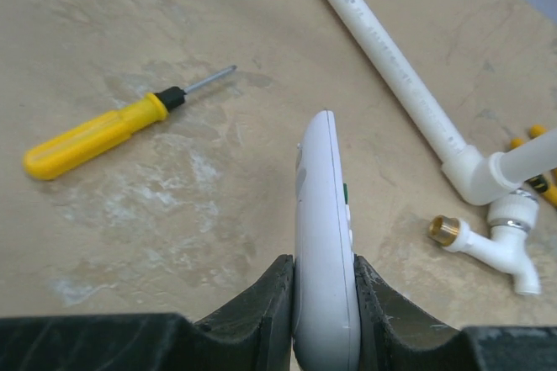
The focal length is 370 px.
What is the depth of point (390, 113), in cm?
33.0
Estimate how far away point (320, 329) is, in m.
0.109
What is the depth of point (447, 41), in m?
0.401
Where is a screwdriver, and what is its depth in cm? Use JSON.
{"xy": [66, 151], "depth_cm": 20.2}
